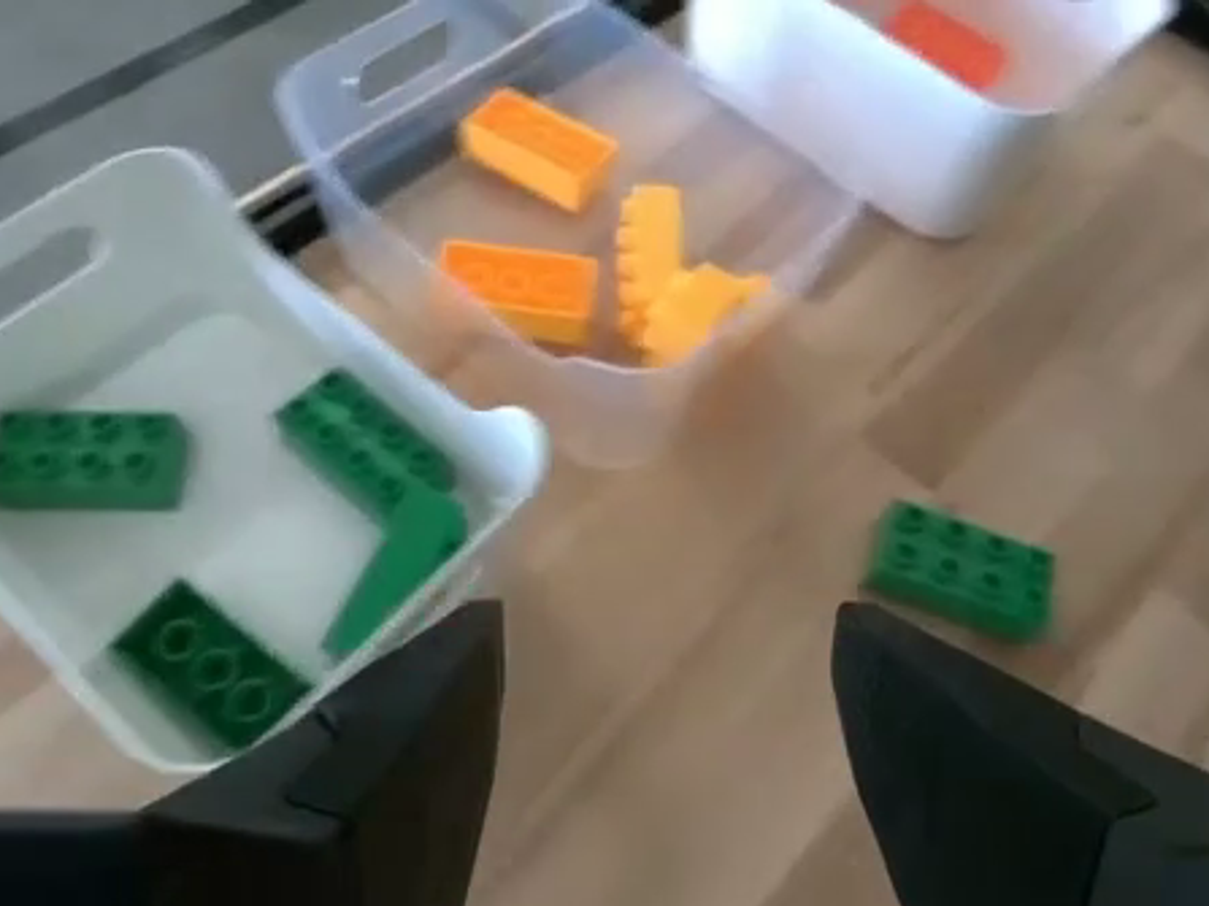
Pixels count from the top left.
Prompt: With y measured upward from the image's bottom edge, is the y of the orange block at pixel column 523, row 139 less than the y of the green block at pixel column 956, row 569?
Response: no

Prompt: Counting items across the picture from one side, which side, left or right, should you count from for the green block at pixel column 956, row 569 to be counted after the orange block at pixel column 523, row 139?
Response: left

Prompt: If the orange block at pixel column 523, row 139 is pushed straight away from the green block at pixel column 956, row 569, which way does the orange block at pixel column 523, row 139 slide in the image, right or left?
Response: left

